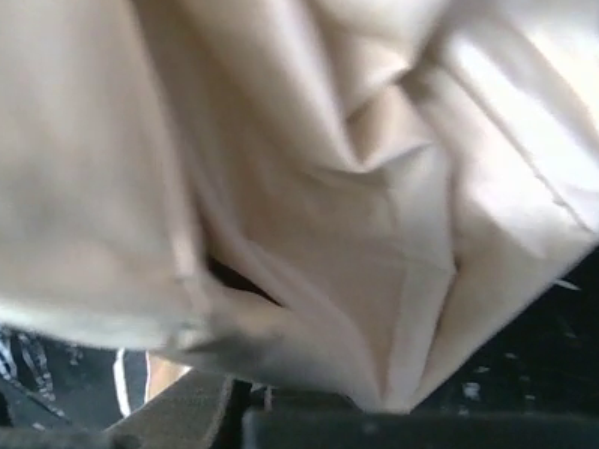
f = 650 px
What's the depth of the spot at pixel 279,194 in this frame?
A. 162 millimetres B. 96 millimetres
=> B. 96 millimetres
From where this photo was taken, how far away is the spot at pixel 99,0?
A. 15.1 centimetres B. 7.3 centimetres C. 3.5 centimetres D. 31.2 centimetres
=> B. 7.3 centimetres
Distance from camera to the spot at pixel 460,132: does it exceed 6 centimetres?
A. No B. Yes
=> B. Yes
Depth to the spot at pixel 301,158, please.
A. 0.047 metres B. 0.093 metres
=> B. 0.093 metres
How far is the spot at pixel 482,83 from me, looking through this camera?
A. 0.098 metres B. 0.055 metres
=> A. 0.098 metres
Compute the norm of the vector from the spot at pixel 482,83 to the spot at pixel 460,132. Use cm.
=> 0.8 centimetres
